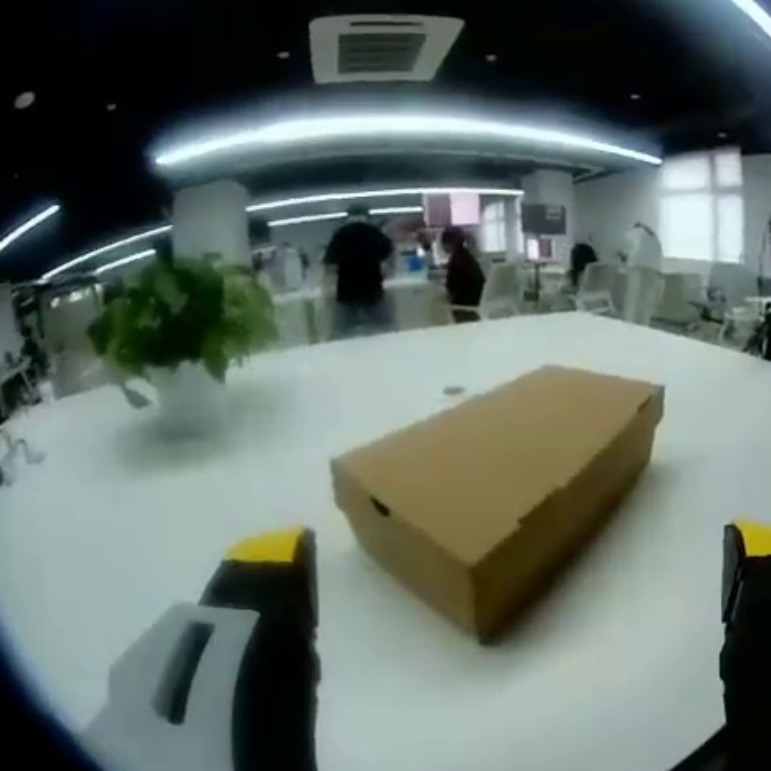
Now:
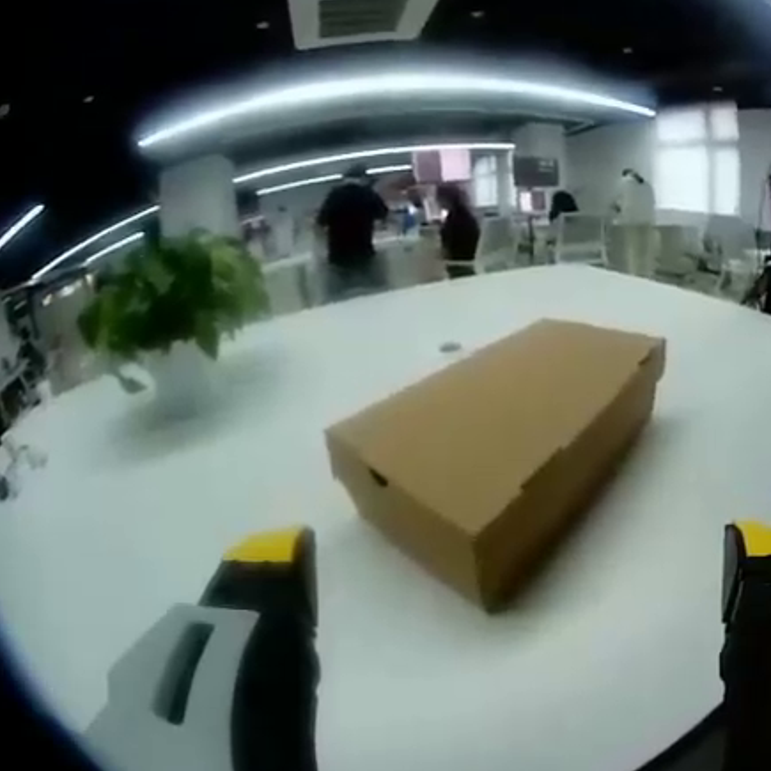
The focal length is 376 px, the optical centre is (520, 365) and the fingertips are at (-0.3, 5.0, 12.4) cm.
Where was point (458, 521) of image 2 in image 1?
[456, 552]
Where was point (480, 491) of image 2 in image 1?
[479, 524]
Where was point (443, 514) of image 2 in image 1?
[442, 545]
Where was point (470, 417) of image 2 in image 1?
[470, 456]
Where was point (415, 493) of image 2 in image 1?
[416, 524]
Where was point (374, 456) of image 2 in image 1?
[377, 487]
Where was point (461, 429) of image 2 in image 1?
[462, 467]
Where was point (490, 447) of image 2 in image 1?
[489, 485]
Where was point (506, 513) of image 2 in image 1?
[503, 545]
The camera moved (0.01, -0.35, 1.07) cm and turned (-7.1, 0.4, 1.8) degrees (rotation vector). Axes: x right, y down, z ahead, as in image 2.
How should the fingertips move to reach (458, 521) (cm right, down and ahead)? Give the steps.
In image 1: (456, 552)
Lens distortion: too large to triangulate
Depth by eye ≈ 17.1 cm
Right of the camera ≈ -3.1 cm
Down from the camera ≈ 7.7 cm
Offset = (right, down, depth) − fingertips = (-3.1, 7.7, 17.1) − (-0.3, 5.0, 12.4) = (-2.8, 2.7, 4.7) cm
If I closed now, would that point be between the fingertips? no
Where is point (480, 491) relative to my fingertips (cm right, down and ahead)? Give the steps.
In image 1: (479, 524)
Lens distortion: too large to triangulate
Depth by eye ≈ 19.1 cm
Right of the camera ≈ -2.1 cm
Down from the camera ≈ 6.7 cm
Offset = (right, down, depth) − fingertips = (-2.1, 6.7, 19.1) − (-0.3, 5.0, 12.4) = (-1.8, 1.7, 6.7) cm
If I closed now, would that point be between the fingertips? no
